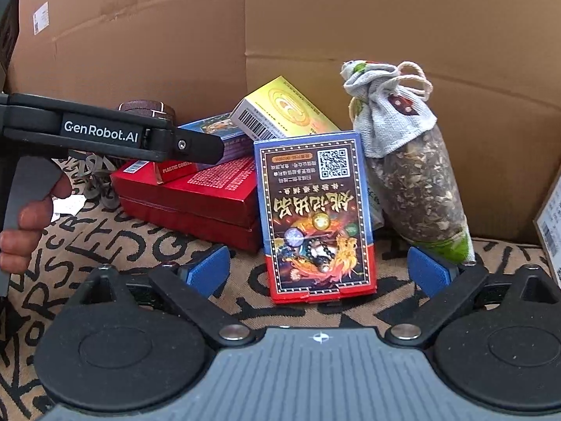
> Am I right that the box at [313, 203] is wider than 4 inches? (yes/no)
No
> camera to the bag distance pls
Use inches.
5.9 inches
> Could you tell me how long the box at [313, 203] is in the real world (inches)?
3.6 inches
